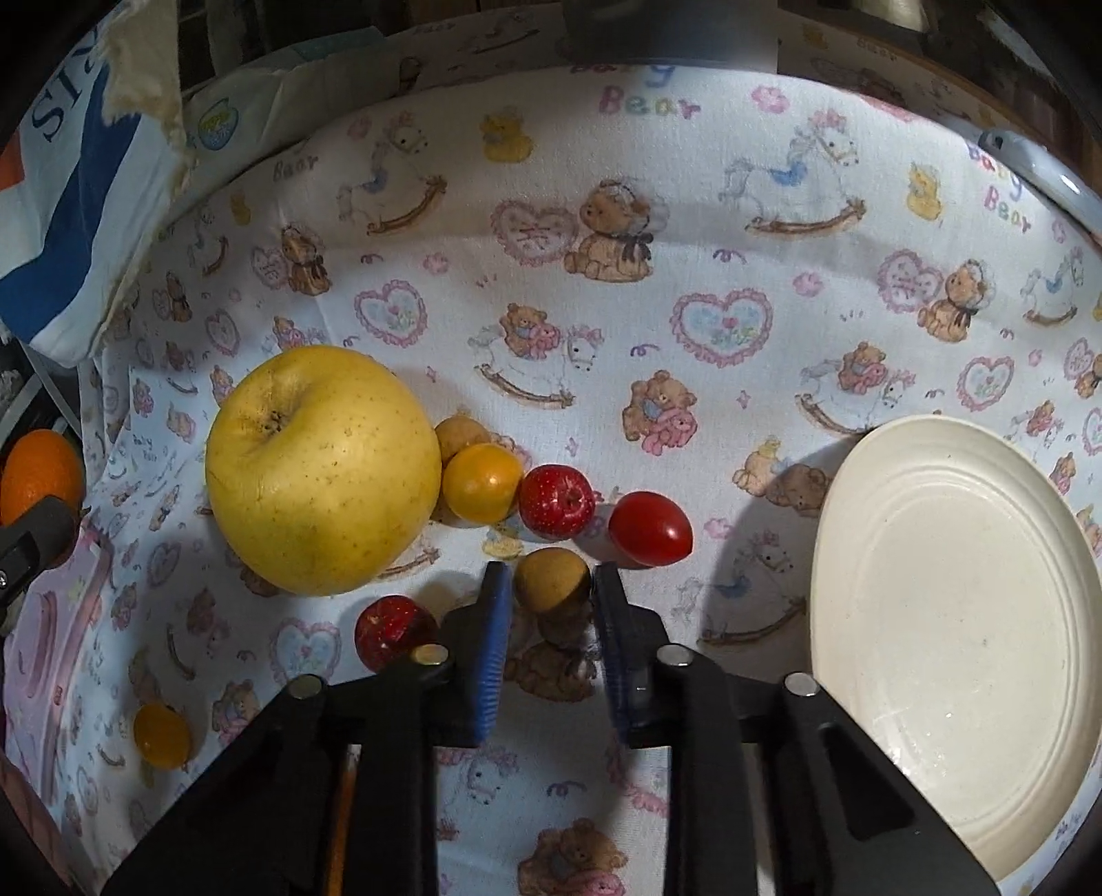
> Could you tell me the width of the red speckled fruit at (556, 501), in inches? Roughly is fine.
1
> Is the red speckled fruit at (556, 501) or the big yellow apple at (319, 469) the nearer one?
big yellow apple
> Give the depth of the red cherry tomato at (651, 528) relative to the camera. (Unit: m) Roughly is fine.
0.13
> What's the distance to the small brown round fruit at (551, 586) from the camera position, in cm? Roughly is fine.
12
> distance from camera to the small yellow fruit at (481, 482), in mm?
143
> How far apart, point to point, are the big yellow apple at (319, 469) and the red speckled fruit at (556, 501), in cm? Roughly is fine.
7
